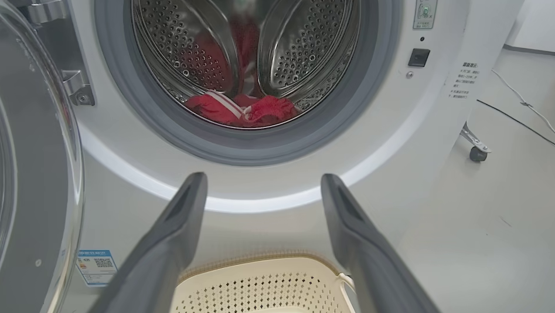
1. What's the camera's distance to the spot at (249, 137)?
392 millimetres
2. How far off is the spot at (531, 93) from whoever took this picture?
1685 millimetres
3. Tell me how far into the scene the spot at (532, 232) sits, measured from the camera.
760 millimetres
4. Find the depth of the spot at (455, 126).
367 millimetres
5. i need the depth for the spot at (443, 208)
791 millimetres
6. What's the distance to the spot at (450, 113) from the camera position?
353 millimetres
